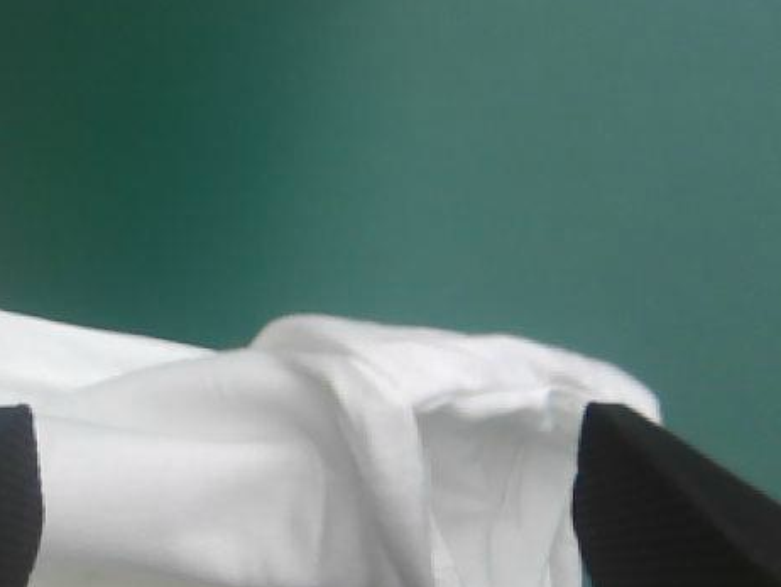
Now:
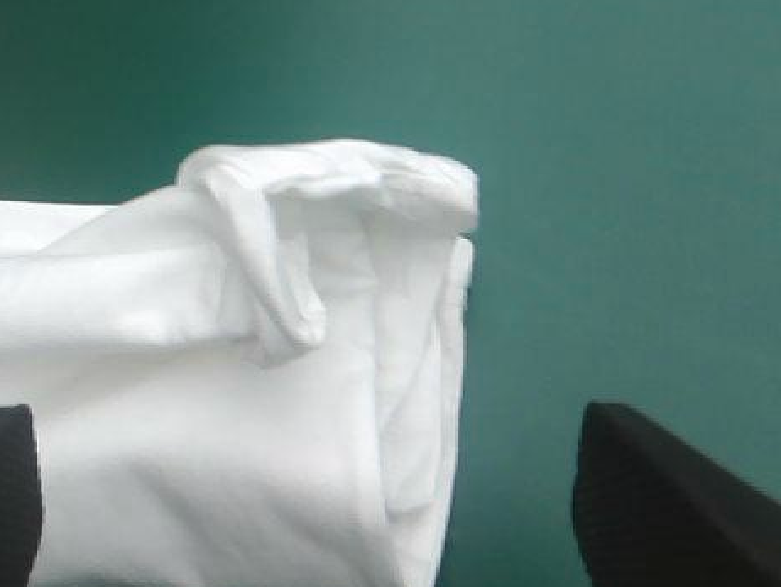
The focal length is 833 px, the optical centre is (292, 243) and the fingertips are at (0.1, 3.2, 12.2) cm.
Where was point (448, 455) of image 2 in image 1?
out of view
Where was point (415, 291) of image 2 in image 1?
[528, 519]
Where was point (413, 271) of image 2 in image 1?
[527, 491]
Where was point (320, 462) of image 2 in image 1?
out of view
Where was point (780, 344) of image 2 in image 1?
out of view
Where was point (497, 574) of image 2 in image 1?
out of view
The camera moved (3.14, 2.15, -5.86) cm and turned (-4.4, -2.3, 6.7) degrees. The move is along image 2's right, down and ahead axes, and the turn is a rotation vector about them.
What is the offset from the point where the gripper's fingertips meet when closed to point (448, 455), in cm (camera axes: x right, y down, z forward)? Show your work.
Match in image 1: out of view, so can't triangulate
Depth by eye ~ 25.2 cm
Right of the camera = (x - centre x) * depth / focal length = (448 - 292) * 25.2 / 833 = 4.7 cm
Down from the camera = (y - centre y) * depth / focal length = (455 - 243) * 25.2 / 833 = 6.4 cm
Offset = (right, down, depth) - fingertips = (4.7, 6.4, 25.2) - (0.1, 3.2, 12.2) = (4.6, 3.2, 13.0) cm
Would the fingertips close on that exact spot? no
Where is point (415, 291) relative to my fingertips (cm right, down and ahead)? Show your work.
Match in image 1: (528, 519)
Lens distortion: small
Without the rotation = (528, 519) rotated by (4.4, 2.3, -6.7) degrees = (586, 422)
Disparity in x = 586 - 415 = 171 px
Pixels from centre = 586 - 292 = 294 px
Depth = (focal length * move right - pixels from centre * move ahead) / disparity = (833 * 3.14 - 294 * (-5.86)) / 171 = (2615.62 - (-1722.84)) / 171 = 4338.46 / 171 = 25.4 cm
Right of the camera = (x - centre x) * depth / focal length = (415 - 292) * 25.4 / 833 = 3.8 cm
Down from the camera = (y - centre y) * depth / focal length = (291 - 243) * 25.4 / 833 = 1.5 cm
Offset = (right, down, depth) - fingertips = (3.8, 1.5, 25.4) - (0.1, 3.2, 12.2) = (3.7, -1.7, 13.2) cm
Would the fingertips close on that exact spot? no
